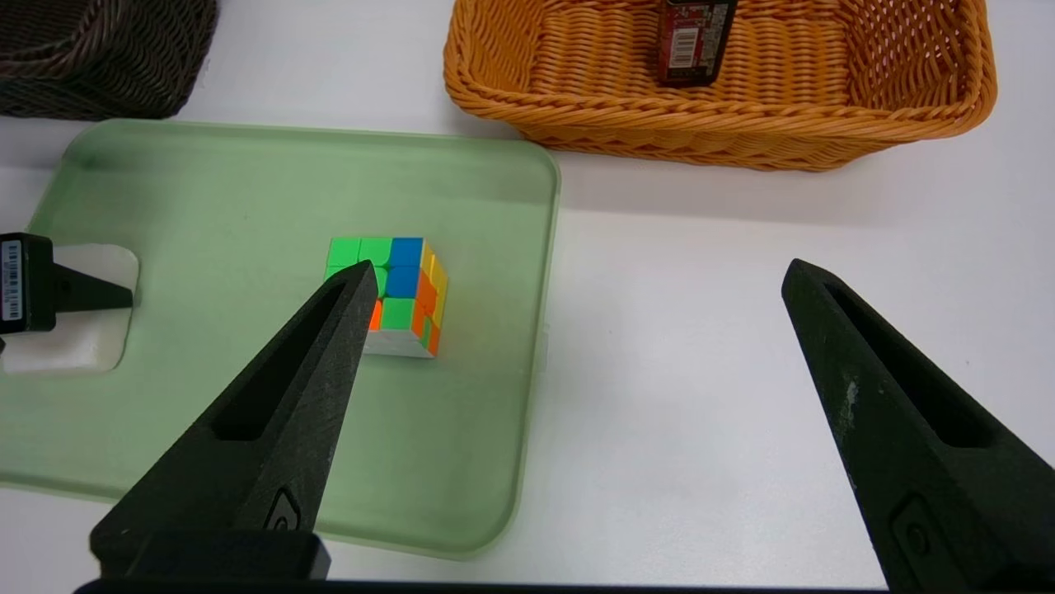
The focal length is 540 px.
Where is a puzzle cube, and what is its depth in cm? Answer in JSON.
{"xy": [412, 277], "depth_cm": 29.6}
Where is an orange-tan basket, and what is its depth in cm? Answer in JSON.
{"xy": [855, 77], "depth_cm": 36.6}
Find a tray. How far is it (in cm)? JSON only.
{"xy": [225, 199], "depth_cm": 39.5}
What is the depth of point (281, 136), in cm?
40.6
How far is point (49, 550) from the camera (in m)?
0.316
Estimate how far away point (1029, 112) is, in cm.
36.7
